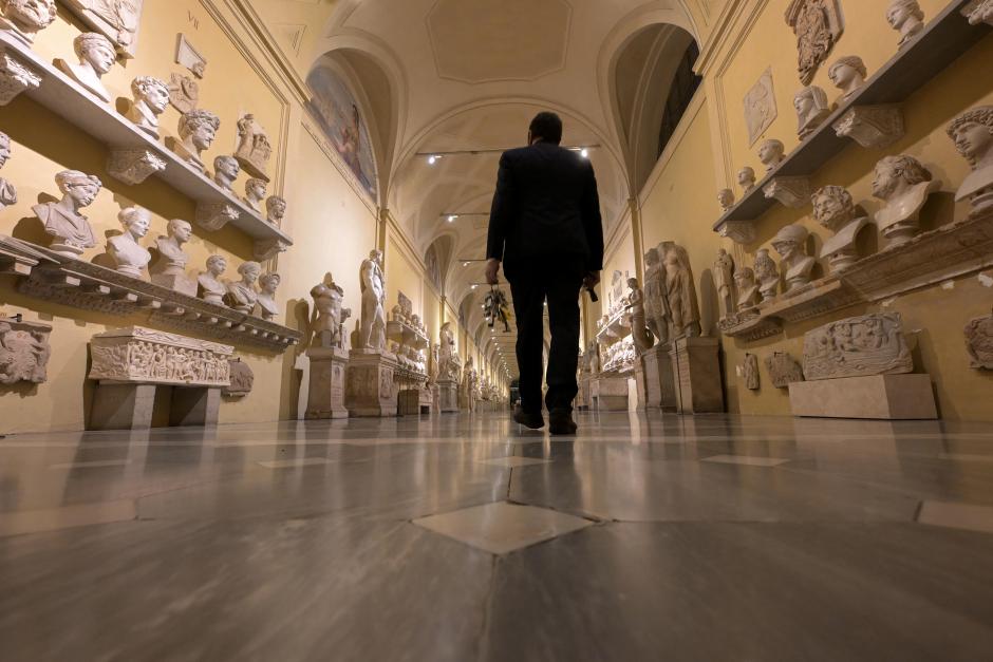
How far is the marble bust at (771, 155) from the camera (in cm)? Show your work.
Edge pixels: (770, 138), (770, 171)
True span: about 30.9 cm
Apparent span = 171 - 138 = 33 px
Focal length: about 460 px
Depth = focal length * true span / apparent span = 460 * 30.9 / 33 = 430.7 cm
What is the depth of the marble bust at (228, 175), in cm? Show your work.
Edge pixels: (227, 155), (227, 190)
True span: about 36.4 cm
Apparent span = 190 - 155 = 35 px
Depth = focal length * true span / apparent span = 460 * 36.4 / 35 = 478.4 cm
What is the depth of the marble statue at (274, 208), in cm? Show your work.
Edge pixels: (276, 195), (277, 225)
True span: about 38.3 cm
Apparent span = sqrt((277 - 276)^2 + (225 - 195)^2) = 30 px
Depth = focal length * true span / apparent span = 460 * 38.3 / 30 = 587.3 cm
